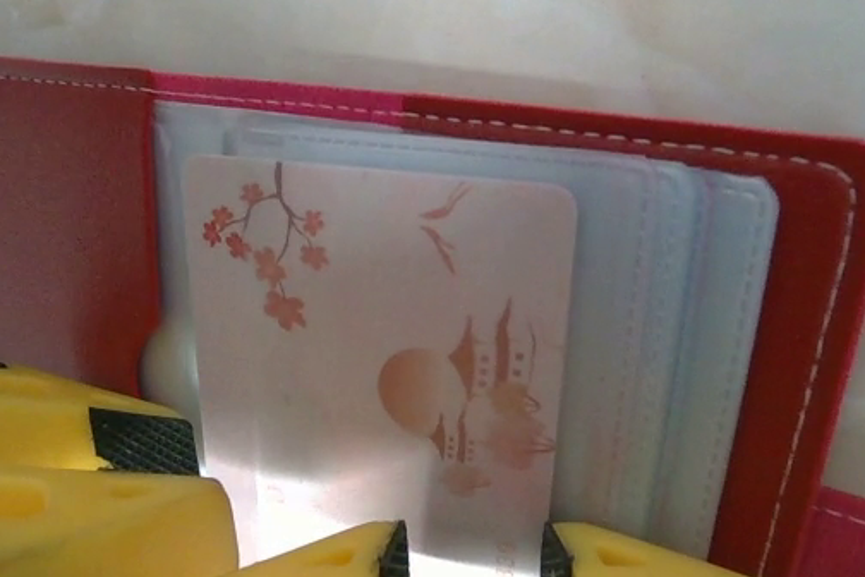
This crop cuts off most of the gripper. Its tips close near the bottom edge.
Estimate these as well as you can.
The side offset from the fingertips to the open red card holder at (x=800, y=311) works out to 3.6 cm right.
